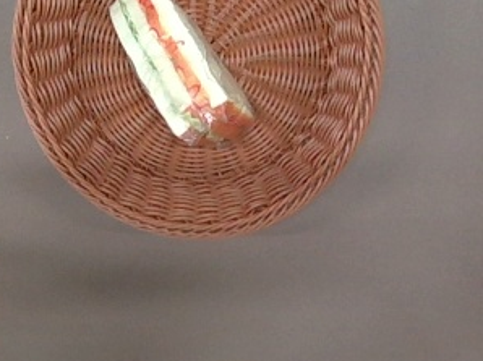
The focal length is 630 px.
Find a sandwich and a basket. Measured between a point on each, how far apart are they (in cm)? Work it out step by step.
Sandwich: pixel (179, 60), depth ≈ 45.3 cm
Basket: pixel (98, 159), depth ≈ 55.5 cm
Difference across the image ≈ 9.5 cm
Depth difference = 55.5 − 45.3 = 10.2 cm
Straight-line distance = √(difference across the image² + depth difference²) = √(9.5² + 10.2²) = 13.9 cm
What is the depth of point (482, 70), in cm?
54.4
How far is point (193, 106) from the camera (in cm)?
44.0
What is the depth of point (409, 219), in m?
0.598
